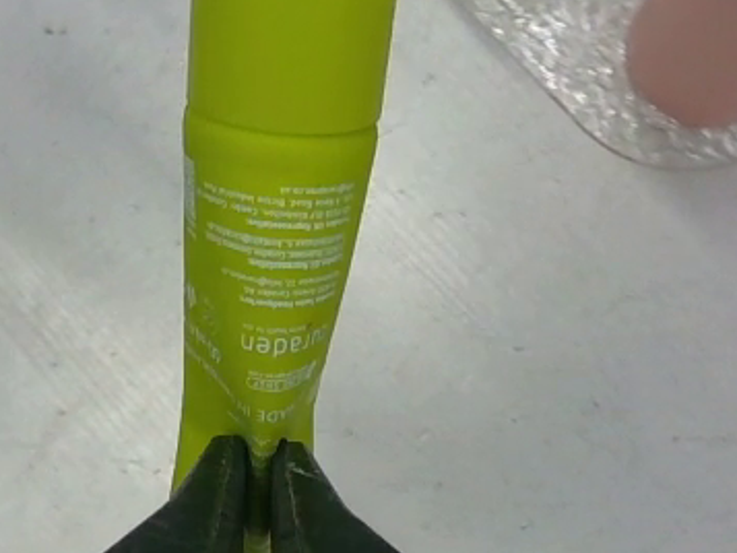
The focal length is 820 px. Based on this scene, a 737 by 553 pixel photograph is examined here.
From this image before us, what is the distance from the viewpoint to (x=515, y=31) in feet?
1.13

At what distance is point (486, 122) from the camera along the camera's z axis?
34.3cm

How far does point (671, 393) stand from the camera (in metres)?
0.34

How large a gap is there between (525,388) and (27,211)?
0.22m

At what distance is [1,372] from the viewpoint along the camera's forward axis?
0.34m

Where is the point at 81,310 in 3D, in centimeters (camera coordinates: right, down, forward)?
(-12.3, 1.4, 33.8)

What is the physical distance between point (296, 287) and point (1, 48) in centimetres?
28.8

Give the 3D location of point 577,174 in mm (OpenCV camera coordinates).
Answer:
(82, -40, 342)

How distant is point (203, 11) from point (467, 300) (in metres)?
0.24

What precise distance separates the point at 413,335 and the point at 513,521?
0.09 meters

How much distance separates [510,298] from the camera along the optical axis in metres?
0.34

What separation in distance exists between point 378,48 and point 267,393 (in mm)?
54

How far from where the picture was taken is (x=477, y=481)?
0.33 m

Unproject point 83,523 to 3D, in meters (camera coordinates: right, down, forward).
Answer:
(-0.122, 0.106, 0.331)

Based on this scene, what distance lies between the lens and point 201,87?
113mm

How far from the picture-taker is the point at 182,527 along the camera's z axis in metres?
0.09

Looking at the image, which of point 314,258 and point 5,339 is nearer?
point 314,258

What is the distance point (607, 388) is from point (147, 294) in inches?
7.59

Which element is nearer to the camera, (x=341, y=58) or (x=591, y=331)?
(x=341, y=58)

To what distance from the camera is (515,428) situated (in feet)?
1.10
